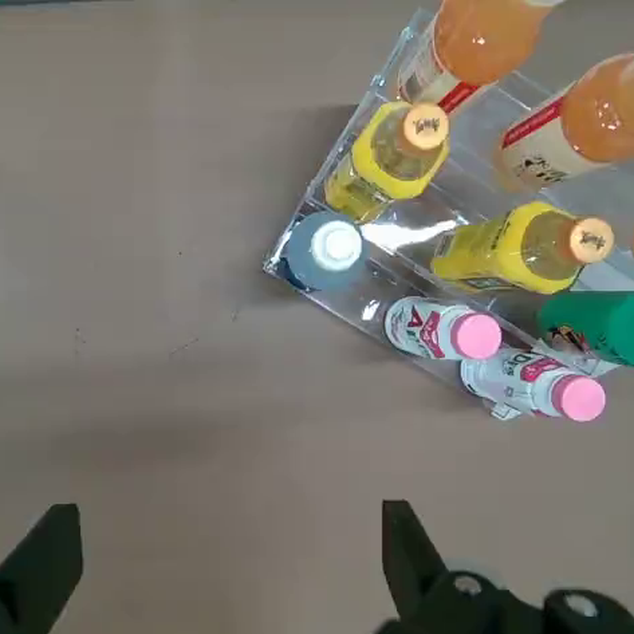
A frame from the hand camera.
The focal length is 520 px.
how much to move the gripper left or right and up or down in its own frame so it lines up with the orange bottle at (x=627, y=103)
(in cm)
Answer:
21.4 right, 16.3 up
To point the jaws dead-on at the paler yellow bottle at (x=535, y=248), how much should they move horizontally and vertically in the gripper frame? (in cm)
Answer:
19.5 right, 8.3 up
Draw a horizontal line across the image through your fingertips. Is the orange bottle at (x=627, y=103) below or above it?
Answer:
above
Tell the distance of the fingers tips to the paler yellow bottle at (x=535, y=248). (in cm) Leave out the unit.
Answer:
29.9
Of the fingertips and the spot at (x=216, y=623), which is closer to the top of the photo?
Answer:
the fingertips
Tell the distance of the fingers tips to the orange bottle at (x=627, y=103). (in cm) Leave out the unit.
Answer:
31.2
